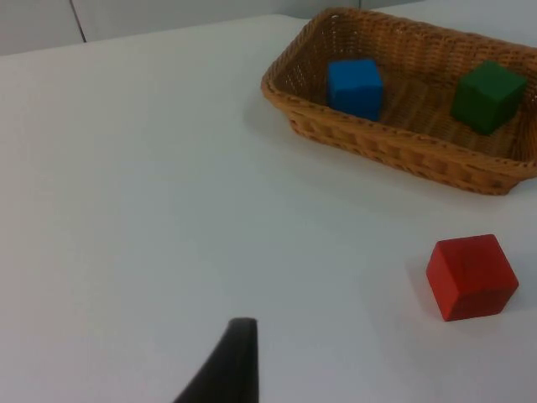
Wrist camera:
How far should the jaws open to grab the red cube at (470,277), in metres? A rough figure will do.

Probably around 0.07 m.

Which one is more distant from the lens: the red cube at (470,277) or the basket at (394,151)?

The basket sits farther back.

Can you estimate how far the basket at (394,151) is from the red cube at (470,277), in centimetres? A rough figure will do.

I get 16 cm.

